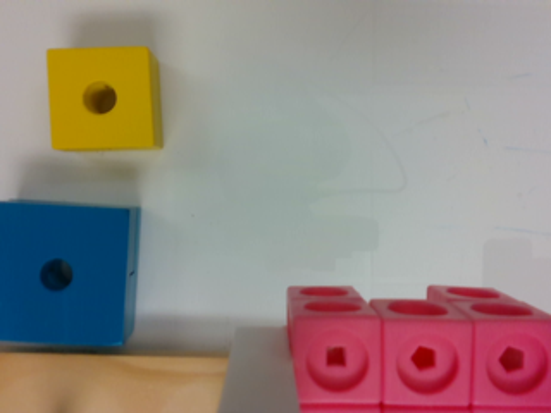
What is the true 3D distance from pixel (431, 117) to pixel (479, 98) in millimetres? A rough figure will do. 30 mm
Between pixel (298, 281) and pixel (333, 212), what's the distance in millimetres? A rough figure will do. 44 mm
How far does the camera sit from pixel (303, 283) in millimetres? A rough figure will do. 301 mm
